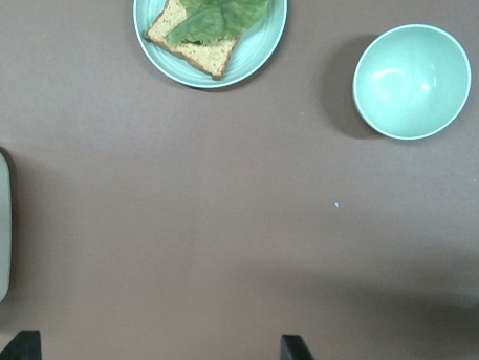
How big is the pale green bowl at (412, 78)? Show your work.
True size ~ 13.7 cm
Opposite edges: (412, 24), (412, 139)
Size in the image = 139 - 24 = 115 px
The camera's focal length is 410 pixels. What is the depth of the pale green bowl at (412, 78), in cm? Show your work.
Distance from the camera = focal length * true size / size in the image = 410 * 13.7 / 115 = 48.8 cm
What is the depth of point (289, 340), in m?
0.143
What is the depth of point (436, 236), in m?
0.554
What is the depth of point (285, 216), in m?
0.571
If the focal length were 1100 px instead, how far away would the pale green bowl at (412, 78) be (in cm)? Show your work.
Distance from the camera = focal length * true size / size in the image = 1100 * 13.7 / 115 = 131.0 cm
